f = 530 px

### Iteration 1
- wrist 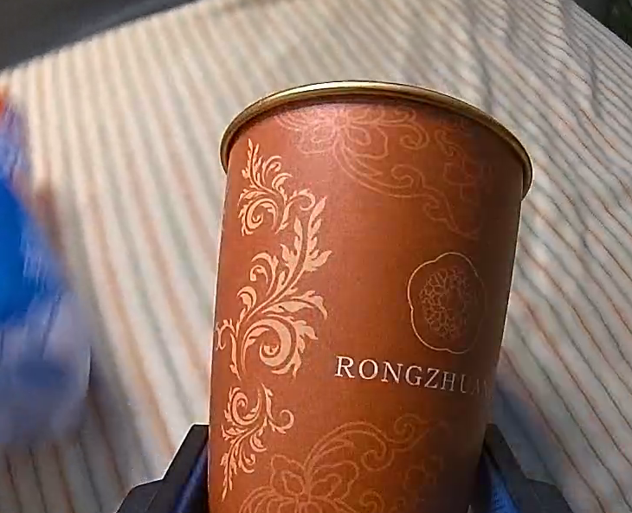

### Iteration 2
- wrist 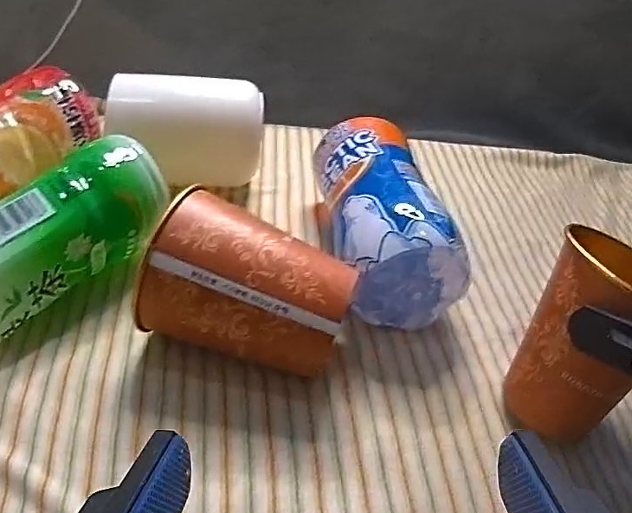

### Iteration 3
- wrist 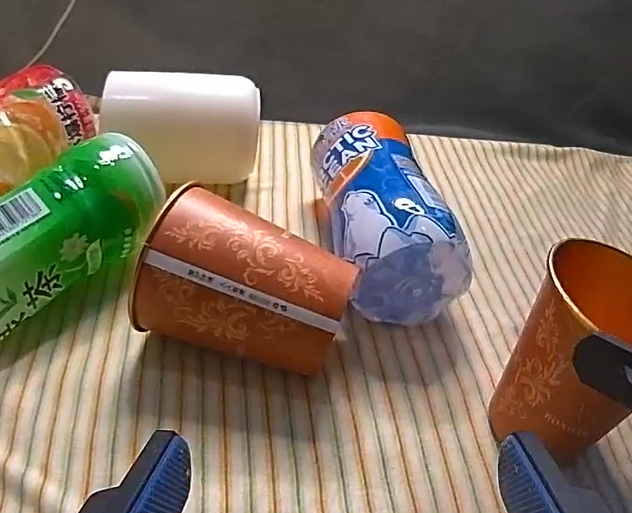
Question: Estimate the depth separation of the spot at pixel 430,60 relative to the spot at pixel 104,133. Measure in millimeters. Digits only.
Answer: 202

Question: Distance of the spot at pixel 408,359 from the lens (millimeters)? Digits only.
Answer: 256

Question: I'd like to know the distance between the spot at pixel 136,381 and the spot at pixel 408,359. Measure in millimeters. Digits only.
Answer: 130

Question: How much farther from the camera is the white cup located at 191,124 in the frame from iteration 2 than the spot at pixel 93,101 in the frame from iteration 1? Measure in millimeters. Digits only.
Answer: 65

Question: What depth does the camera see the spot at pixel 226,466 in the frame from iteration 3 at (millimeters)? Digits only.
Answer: 198

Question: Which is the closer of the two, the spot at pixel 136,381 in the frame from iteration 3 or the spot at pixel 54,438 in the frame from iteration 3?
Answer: spot at pixel 54,438 in the frame from iteration 3

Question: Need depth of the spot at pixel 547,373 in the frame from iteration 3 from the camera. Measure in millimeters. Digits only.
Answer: 183

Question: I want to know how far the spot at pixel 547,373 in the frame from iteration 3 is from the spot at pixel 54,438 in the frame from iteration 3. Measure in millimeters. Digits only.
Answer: 198

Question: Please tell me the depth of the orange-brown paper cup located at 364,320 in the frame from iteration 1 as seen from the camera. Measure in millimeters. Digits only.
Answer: 85

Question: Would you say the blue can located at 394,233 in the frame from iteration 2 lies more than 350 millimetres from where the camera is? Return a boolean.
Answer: False

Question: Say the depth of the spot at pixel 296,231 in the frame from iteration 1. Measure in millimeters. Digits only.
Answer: 90

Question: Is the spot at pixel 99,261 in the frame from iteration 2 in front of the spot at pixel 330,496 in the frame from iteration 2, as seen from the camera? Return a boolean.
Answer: False

